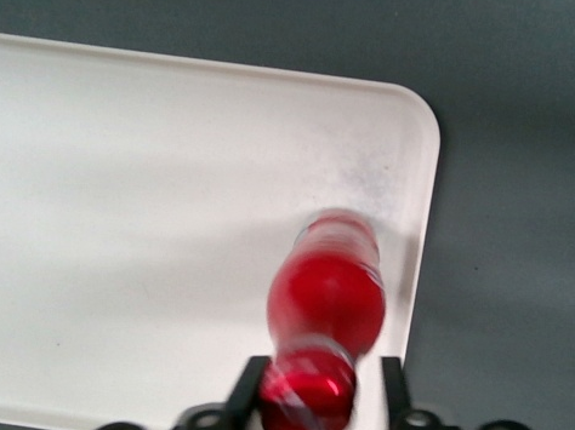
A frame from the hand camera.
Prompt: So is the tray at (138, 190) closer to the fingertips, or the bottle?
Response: the bottle

